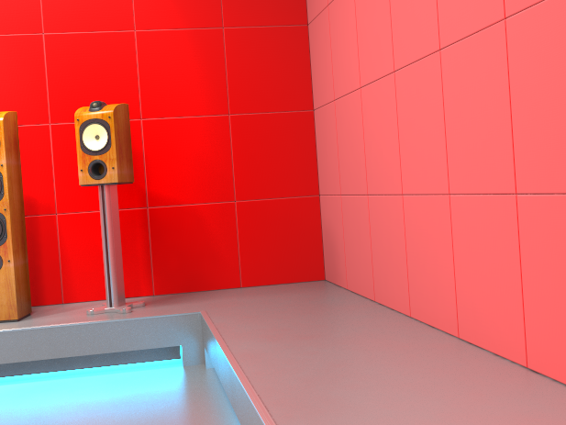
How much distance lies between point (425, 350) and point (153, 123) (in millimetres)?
2453

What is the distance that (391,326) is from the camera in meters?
3.16

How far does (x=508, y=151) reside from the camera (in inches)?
92.4

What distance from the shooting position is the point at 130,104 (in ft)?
15.0

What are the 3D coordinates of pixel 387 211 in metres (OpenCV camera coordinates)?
(0.45, 0.00, 3.51)

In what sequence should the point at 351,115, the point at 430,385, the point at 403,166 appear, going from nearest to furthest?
the point at 430,385, the point at 403,166, the point at 351,115

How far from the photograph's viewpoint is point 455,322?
2846 millimetres

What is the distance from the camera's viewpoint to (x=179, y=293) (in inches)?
183

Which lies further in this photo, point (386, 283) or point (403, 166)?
point (386, 283)

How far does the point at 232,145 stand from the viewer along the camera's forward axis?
4678mm

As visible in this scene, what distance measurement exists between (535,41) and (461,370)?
948 mm

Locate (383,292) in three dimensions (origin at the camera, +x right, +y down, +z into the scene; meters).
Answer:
(0.45, 0.36, 3.66)

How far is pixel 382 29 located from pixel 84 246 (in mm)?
2132

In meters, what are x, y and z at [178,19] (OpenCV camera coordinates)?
(-0.59, -1.09, 4.61)

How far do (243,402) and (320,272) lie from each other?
2.44 m

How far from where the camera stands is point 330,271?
4.64 metres

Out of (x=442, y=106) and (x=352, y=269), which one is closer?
(x=442, y=106)

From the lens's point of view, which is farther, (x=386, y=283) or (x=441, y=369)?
(x=386, y=283)

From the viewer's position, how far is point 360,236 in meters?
3.96

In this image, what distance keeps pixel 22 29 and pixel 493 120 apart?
2987 mm

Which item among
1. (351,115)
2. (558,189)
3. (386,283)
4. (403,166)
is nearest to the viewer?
(558,189)

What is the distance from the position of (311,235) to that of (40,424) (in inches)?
84.4

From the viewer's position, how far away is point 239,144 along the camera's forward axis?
4684mm
